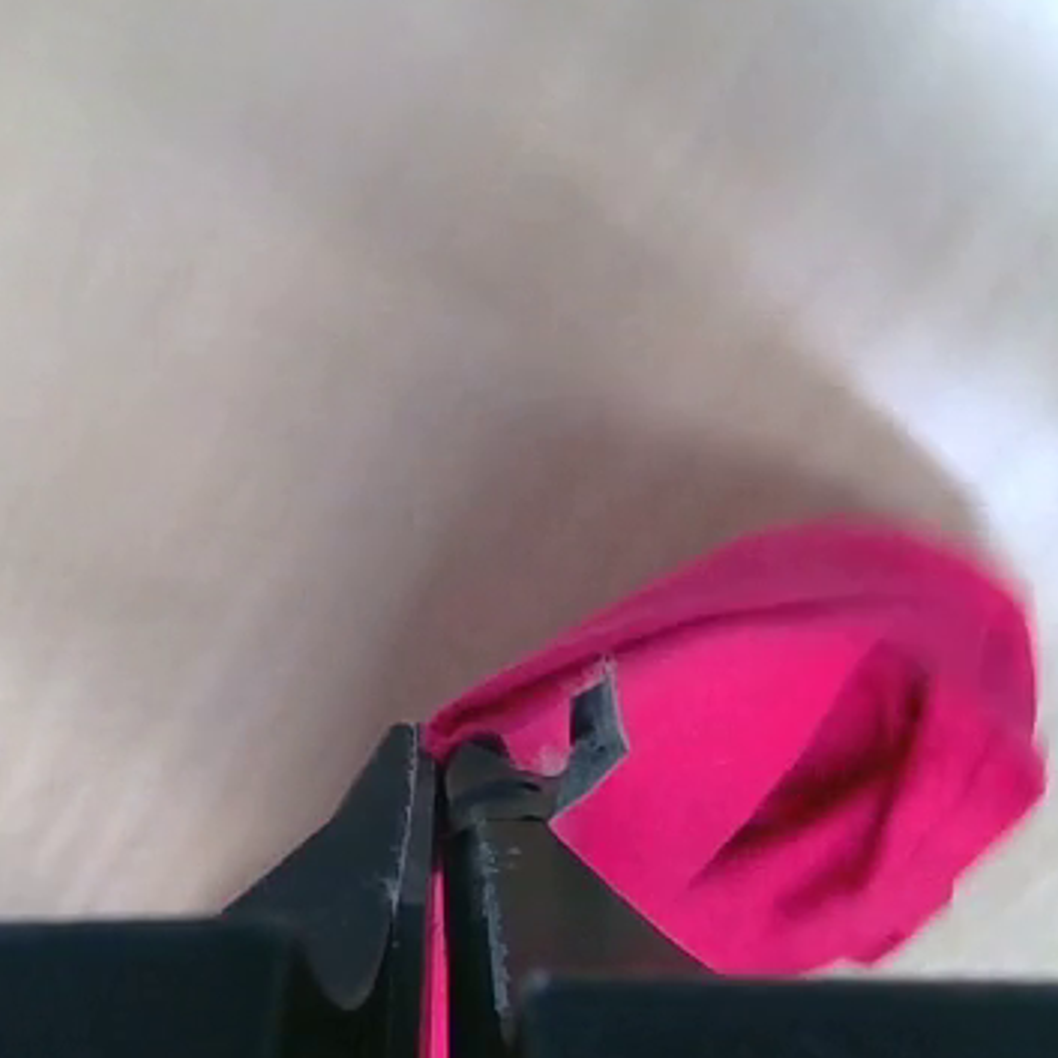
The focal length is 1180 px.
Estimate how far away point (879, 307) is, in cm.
31.0
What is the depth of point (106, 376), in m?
0.363
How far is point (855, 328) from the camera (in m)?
0.313
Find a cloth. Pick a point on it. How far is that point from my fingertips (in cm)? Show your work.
Where the fingertips would meet: pixel (444, 767), depth ≈ 14.9 cm
Cloth: pixel (825, 684), depth ≈ 34.6 cm
Ahead = object depth - fingertip depth = 34.6 - 14.9 = 19.7 cm
Right of the fingertips ≈ 10.9 cm
Down from the fingertips ≈ 0.0 cm
Distance = sqrt(ahead^2 + right^2 + down^2) = sqrt(19.7^2 + 10.9^2 + 0.0^2) = 22.5 cm
